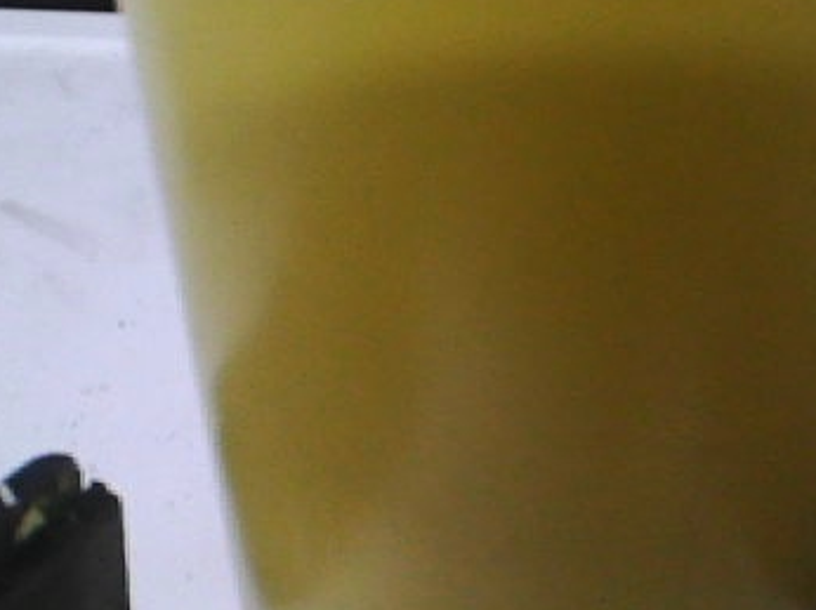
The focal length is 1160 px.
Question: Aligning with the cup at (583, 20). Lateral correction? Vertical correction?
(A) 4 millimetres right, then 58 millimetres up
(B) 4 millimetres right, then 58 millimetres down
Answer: (A)

